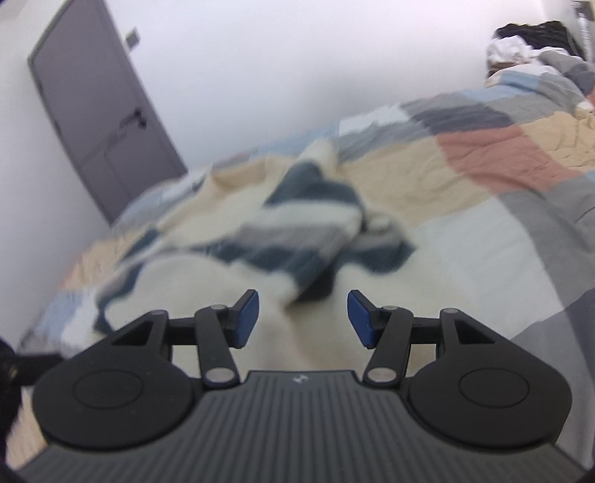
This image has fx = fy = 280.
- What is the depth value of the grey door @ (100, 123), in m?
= 1.325
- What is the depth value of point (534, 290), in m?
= 0.176
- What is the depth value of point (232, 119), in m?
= 1.272
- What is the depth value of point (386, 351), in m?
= 0.068
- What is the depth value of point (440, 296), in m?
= 0.222
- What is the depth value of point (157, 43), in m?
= 1.034
